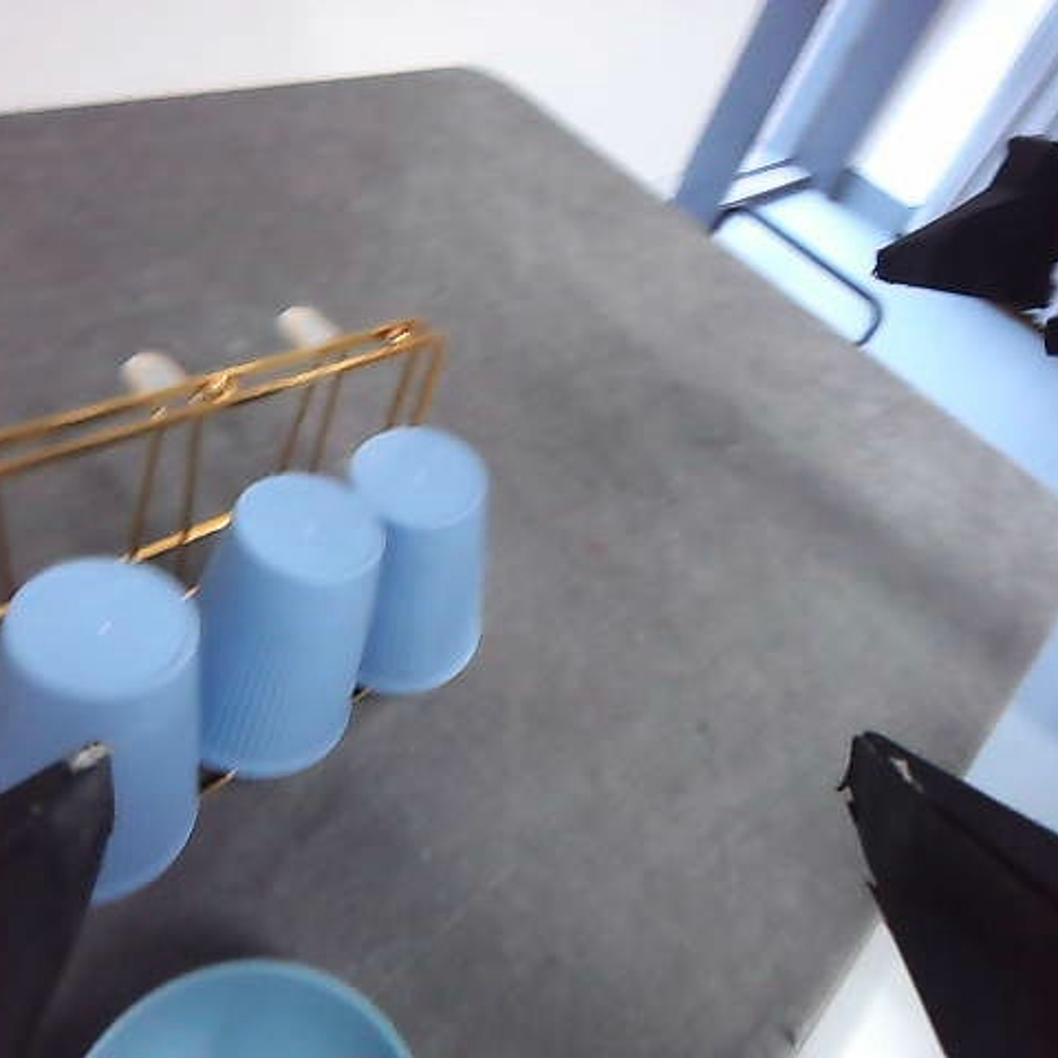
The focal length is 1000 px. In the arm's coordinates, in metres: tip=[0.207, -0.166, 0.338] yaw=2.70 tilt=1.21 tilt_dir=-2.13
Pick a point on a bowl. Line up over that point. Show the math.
Bowl: pixel (247, 1015)
Where the gripper would land: below the image
Error right in the image ≈ -0.010 m
Error up in the image ≈ 0.079 m
Image right, in the arm's axes = (cos(yaw), sin(yaw)) = (cos(2.70), sin(2.70)) = (-0.904, 0.427)
Image up, in the arm's axes = (-sin(yaw), cos(yaw)) = (-0.427, -0.904)
Move = error right * image right + error up * image up = -0.010 * (-0.904, 0.427) + 0.079 * (-0.427, -0.904) = (-0.025, -0.076) m
New position = tip + move = (0.207, -0.166) + (-0.025, -0.076) = (0.182, -0.242) m
Length of the move = sqrt((-0.025)^2 + (-0.076)^2) = 0.080 m
Lined up to begin with (within 0.02 m)? 0.080 >= 0.02, so no
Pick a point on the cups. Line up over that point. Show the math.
Cups: pixel (289, 618)
Where the gripper would land: below the image
Error right in the image ≈ -0.023 m
Error up in the image ≈ 0.176 m
Image right, in the arm's axes = (cos(yaw), sin(yaw)) = (cos(2.70), sin(2.70)) = (-0.904, 0.427)
Image up, in the arm's axes = (-sin(yaw), cos(yaw)) = (-0.427, -0.904)
Move = error right * image right + error up * image up = -0.023 * (-0.904, 0.427) + 0.176 * (-0.427, -0.904) = (-0.054, -0.169) m
New position = tip + move = (0.207, -0.166) + (-0.054, -0.169) = (0.153, -0.335) m
Length of the move = sqrt((-0.054)^2 + (-0.169)^2) = 0.177 m
Lined up to begin with (within 0.02 m)? 0.177 >= 0.02, so no
